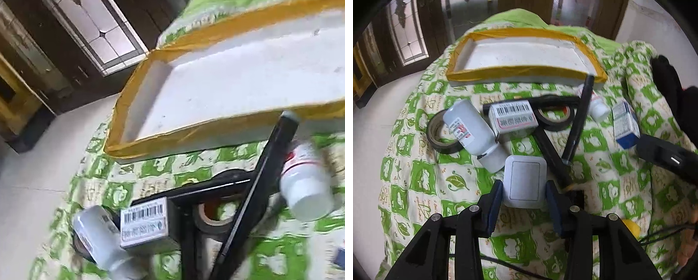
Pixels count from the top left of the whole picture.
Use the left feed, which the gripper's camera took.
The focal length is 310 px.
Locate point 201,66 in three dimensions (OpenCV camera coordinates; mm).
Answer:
(37, -105, 426)

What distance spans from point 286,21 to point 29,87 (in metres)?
2.842

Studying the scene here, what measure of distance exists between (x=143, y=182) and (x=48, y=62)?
7.529ft

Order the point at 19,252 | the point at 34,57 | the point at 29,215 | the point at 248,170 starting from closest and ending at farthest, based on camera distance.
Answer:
1. the point at 248,170
2. the point at 19,252
3. the point at 29,215
4. the point at 34,57

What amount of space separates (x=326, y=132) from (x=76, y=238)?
26.4 cm

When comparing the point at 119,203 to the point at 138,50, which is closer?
the point at 119,203

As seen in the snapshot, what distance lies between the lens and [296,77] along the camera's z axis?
0.302m

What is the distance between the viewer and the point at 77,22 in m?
1.791

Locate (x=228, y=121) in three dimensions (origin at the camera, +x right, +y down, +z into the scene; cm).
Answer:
(4.7, -1.6, 25.7)

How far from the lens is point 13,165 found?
279.3 cm

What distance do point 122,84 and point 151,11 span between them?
0.681 metres

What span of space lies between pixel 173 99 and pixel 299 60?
0.554 ft

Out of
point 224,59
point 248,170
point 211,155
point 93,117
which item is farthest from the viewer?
point 93,117

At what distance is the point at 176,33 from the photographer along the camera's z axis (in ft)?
1.585

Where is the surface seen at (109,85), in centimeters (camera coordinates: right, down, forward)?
(-46.2, -40.0, 216.2)

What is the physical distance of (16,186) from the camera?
2.339 meters

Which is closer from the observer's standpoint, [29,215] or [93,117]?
[29,215]

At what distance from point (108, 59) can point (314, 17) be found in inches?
69.49

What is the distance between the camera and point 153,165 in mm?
340

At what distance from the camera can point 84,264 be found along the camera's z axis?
29.2 cm

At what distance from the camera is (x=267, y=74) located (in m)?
0.332

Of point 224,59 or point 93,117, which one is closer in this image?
point 224,59

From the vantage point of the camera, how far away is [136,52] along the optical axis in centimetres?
178.8
